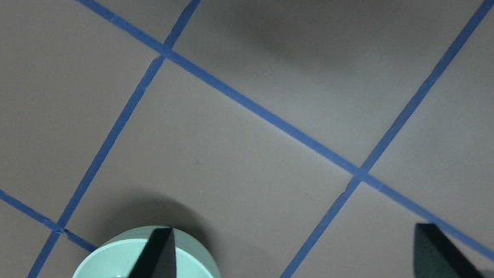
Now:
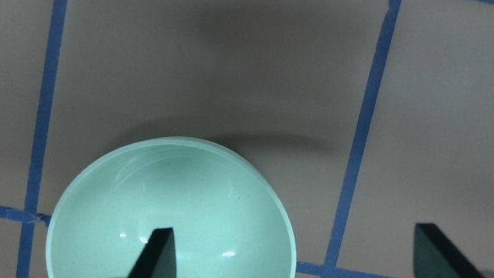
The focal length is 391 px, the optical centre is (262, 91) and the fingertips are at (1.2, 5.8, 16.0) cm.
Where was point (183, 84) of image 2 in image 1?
[192, 183]
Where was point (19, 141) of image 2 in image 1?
[69, 180]
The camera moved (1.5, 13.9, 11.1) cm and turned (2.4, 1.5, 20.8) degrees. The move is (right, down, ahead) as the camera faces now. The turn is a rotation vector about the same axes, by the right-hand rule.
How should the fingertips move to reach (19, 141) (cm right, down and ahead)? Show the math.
In image 1: (69, 180)
Lens distortion: small
With the camera's turn undone = (69, 180) rotated by (-2.4, -1.5, -20.8) degrees = (102, 265)
Shift in y = 265 − 141 = 124 px
Pixels from centre = 265 − 91 = 174 px
Depth = (focal length × move down − pixels from centre × move ahead) ÷ shift = (391 × 13.9 − 174 × 11.1) ÷ 124 = (5434.9 − 1931.4) ÷ 124 = 3503.5 ÷ 124 = 28.3 cm
Right of the camera = (x − centre x) × depth ÷ focal length = (19 − 262) × 28.3 ÷ 391 = -17.6 cm
Down from the camera = (y − centre y) × depth ÷ focal length = (141 − 91) × 28.3 ÷ 391 = 3.6 cm
Offset = (right, down, depth) − fingertips = (-17.6, 3.6, 28.3) − (1.2, 5.8, 16.0) = (-18.8, -2.2, 12.3) cm
Between the fingers? no
